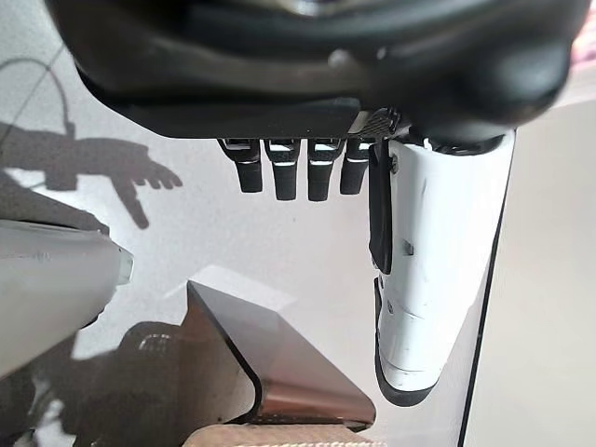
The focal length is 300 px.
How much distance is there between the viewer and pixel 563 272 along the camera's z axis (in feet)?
4.026

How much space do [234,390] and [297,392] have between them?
406 mm

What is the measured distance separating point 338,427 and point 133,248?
0.484m

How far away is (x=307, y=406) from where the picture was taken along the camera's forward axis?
0.415 m

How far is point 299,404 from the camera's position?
406 millimetres

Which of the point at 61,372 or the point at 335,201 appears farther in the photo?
the point at 335,201

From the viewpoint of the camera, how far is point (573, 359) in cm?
110.8

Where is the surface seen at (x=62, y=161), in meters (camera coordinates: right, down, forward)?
(-0.420, -0.101, 0.521)

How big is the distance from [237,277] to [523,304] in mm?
1301

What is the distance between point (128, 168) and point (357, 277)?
72.1 centimetres

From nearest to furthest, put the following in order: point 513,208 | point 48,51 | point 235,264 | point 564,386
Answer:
point 48,51 < point 235,264 < point 564,386 < point 513,208

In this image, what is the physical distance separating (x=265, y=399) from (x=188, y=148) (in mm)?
508

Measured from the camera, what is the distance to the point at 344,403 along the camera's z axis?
0.468m

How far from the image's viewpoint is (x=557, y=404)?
3.644 ft

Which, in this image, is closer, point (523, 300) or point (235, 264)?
point (235, 264)

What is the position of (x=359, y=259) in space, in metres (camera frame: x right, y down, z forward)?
(0.180, 0.132, 1.001)

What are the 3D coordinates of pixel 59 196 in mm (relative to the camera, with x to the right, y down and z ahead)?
(-426, -41, 520)

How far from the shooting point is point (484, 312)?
1.469 m

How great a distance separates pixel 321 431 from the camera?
398mm

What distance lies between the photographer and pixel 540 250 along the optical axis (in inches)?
52.92

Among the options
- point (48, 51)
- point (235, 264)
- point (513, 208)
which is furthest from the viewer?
point (513, 208)

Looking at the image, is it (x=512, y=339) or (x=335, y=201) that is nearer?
(x=335, y=201)

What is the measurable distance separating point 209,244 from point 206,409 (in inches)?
15.02
